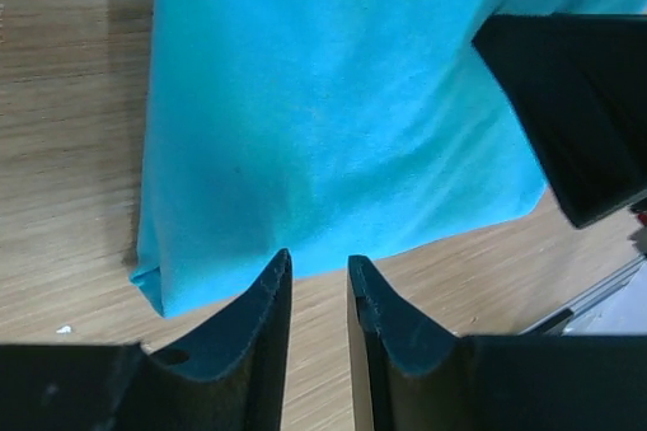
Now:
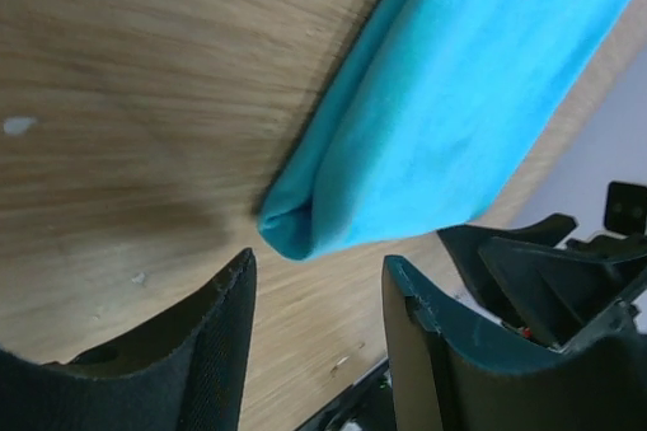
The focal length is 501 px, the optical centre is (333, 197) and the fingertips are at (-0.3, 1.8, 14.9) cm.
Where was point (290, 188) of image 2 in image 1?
[147, 251]
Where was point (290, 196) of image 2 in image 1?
[149, 257]
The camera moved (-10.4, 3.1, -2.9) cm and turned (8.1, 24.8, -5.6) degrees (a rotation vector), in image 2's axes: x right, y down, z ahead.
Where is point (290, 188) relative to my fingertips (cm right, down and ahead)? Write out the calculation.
In image 1: (147, 251)
Lens distortion: small
Corrected for the turn = (147, 251) rotated by (-8.1, -24.8, 5.6) degrees = (-194, 318)
Shift in x = -194 - 290 = -484 px
Pixels from centre = -194 - 333 = -527 px
Depth = (focal length * move right - pixels from centre * move ahead) / shift = (501 * (-10.4) - (-527) * (-2.9)) / (-484) = (-5210.4 - 1528.3) / (-484) = -6738.7 / (-484) = 13.9 cm
Right of the camera = (x - centre x) * depth / focal length = (290 - 333) * 13.9 / 501 = -1.2 cm
Down from the camera = (y - centre y) * depth / focal length = (188 - 197) * 13.9 / 501 = -0.2 cm
From the fingertips = (right, down, depth) - fingertips = (-1.2, -0.2, 13.9) - (-0.3, 1.8, 14.9) = (-0.9, -2.0, -1.0) cm
Would the fingertips close on that exact spot? no
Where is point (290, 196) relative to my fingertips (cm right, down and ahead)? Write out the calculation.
In image 1: (149, 257)
Lens distortion: small
Corrected for the turn = (149, 257) rotated by (-8.1, -24.8, 5.6) degrees = (-192, 326)
Shift in x = -192 - 290 = -482 px
Pixels from centre = -192 - 333 = -525 px
Depth = (focal length * move right - pixels from centre * move ahead) / shift = (501 * (-10.4) - (-525) * (-2.9)) / (-482) = (-5210.4 - 1522.5) / (-482) = -6732.9 / (-482) = 14.0 cm
Right of the camera = (x - centre x) * depth / focal length = (290 - 333) * 14.0 / 501 = -1.2 cm
Down from the camera = (y - centre y) * depth / focal length = (196 - 197) * 14.0 / 501 = 0.0 cm
From the fingertips = (right, down, depth) - fingertips = (-1.2, 0.0, 14.0) - (-0.3, 1.8, 14.9) = (-0.9, -1.8, -0.9) cm
Would the fingertips close on that exact spot? no
